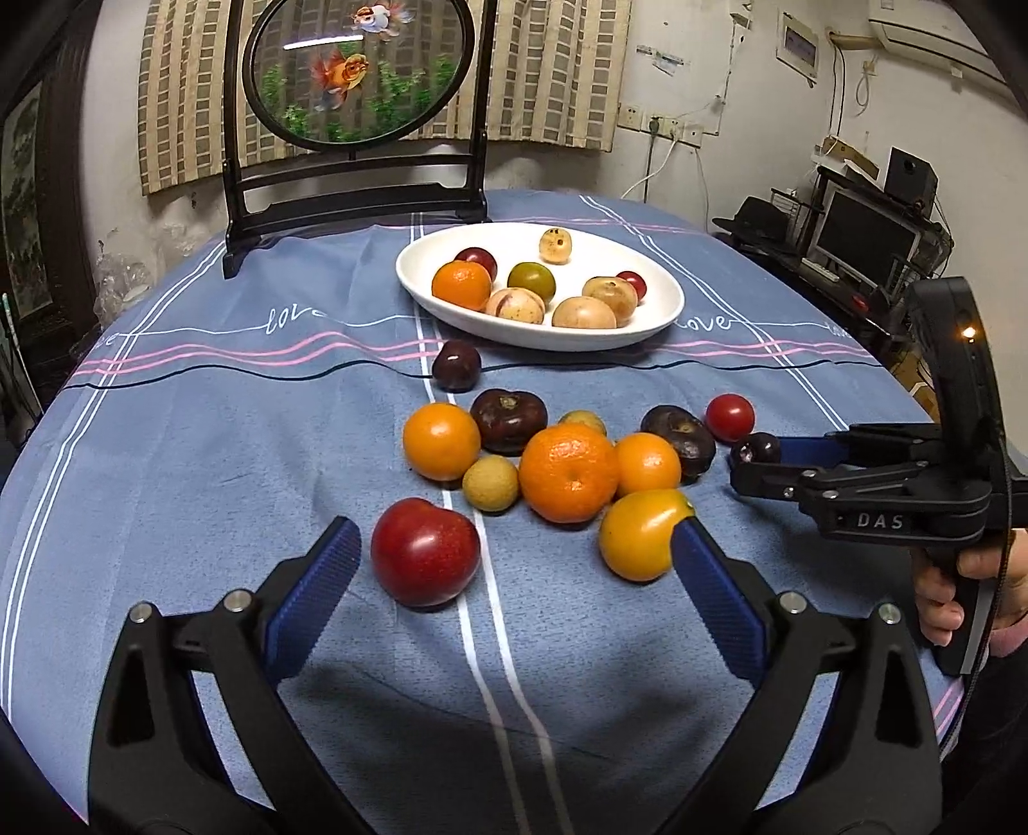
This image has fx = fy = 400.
Determine whether the big orange is wider than 70 mm.
A. No B. Yes
Answer: A
The big orange and the red plum located at (425,552): which of them is farther from the lens?
A. the big orange B. the red plum
Answer: A
Determine the physical width of the lone dark plum located at (456,365).
A. 30 mm B. 47 mm C. 19 mm
Answer: A
Width across the small tan fruit located at (491,483), please.
A. 26 mm B. 13 mm
Answer: A
closer one? the small tan fruit located at (491,483) / the yellow-orange fruit located at (642,534)
A. the small tan fruit B. the yellow-orange fruit
Answer: B
What's the depth to the desk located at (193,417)?
A. 715 mm B. 372 mm C. 193 mm
Answer: C
